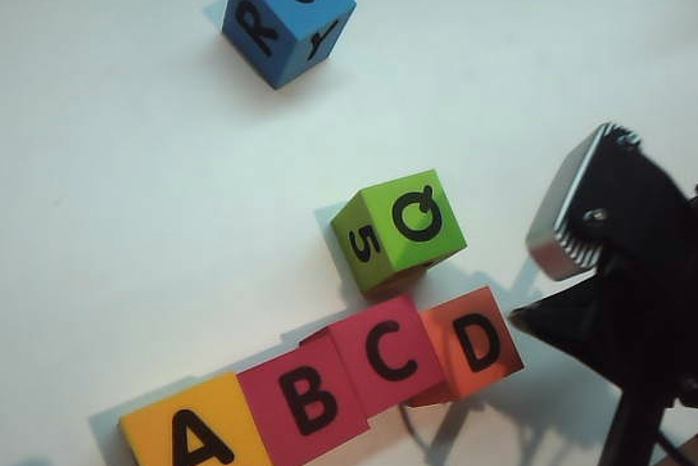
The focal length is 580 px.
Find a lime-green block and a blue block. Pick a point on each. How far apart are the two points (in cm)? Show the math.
Lime-green block: pixel (399, 233), depth ≈ 31.8 cm
Blue block: pixel (288, 28), depth ≈ 32.2 cm
Difference across the image ≈ 12.8 cm
Depth difference = 32.2 - 31.8 = 0.4 cm
Straight-line distance = sqrt(difference across the image^2 + depth difference^2) = sqrt(12.8^2 + 0.4^2) = 12.8 cm
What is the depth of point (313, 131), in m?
0.370
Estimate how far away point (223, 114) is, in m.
0.349
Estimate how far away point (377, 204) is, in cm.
31.7
